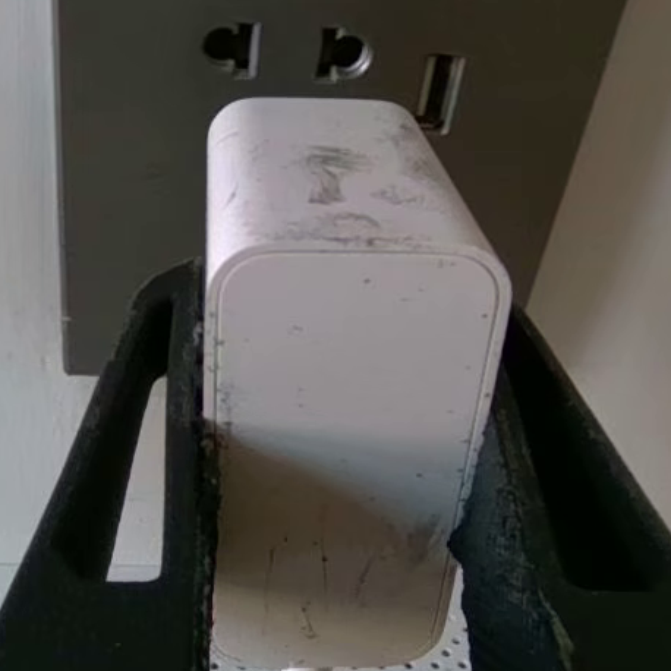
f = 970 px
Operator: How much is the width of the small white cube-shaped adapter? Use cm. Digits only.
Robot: 2.8
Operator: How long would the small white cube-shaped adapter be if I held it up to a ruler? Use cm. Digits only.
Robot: 6.7
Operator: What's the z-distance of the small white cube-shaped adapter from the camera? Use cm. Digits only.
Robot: 8.7
